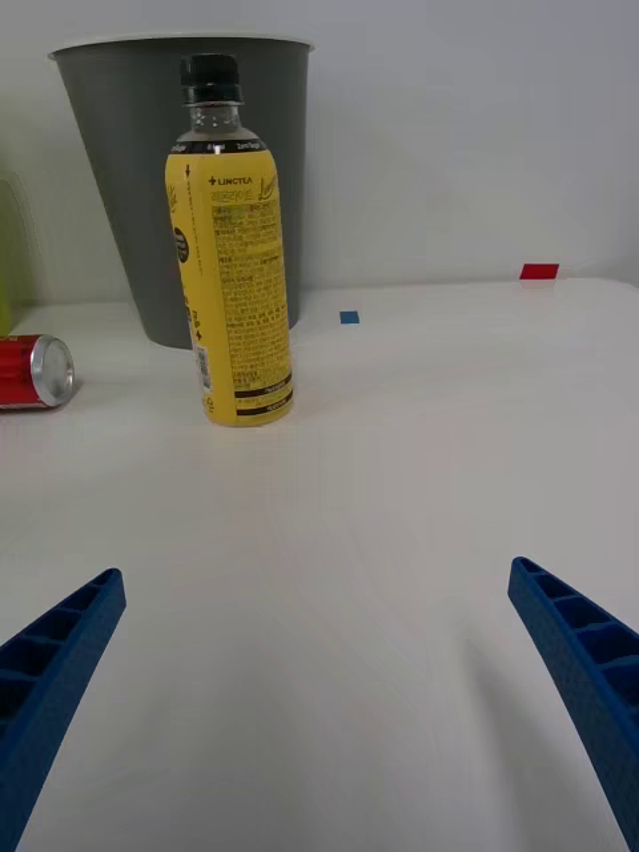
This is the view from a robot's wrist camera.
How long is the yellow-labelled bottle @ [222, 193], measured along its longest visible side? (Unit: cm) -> Around 20.4 centimetres
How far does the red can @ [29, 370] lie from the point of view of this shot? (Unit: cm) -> Around 35.1 centimetres
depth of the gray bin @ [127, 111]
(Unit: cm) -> Around 36.7 centimetres
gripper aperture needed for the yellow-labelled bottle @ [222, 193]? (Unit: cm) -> Around 6.1 centimetres
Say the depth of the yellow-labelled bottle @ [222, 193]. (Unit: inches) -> Around 10.6 inches
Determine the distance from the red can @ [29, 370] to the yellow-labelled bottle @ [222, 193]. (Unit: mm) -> Around 186 millimetres
